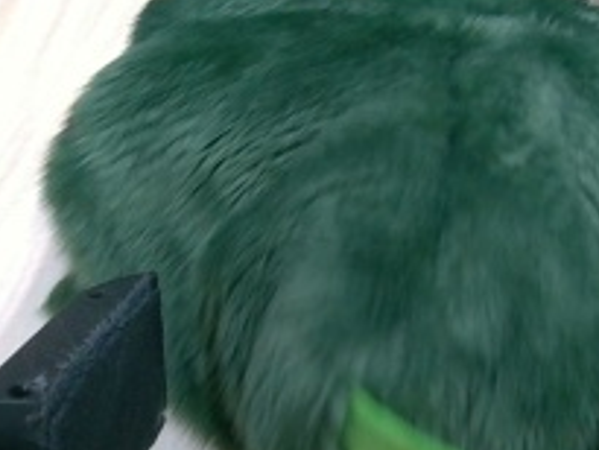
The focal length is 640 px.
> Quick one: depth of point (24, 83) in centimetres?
20.9
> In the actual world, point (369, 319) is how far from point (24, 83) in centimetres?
14.7
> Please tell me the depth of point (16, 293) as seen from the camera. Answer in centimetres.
17.0
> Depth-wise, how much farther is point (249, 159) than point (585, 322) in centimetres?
4.1
